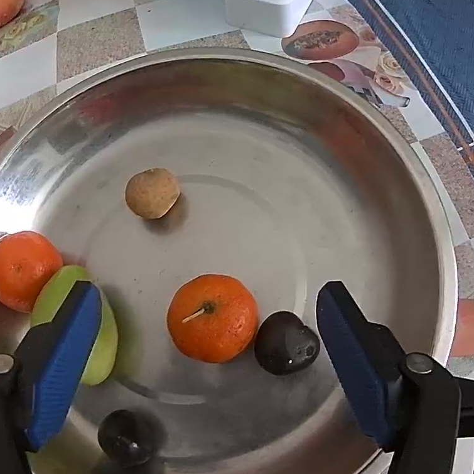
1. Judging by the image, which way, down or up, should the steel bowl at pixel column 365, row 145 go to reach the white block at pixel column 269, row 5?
up
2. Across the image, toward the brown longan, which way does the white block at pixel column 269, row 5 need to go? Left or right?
left
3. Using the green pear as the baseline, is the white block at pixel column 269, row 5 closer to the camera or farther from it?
farther
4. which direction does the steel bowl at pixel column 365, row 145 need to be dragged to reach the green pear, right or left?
left
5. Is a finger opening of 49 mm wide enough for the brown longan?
yep
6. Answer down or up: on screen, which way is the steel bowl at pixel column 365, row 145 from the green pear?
up
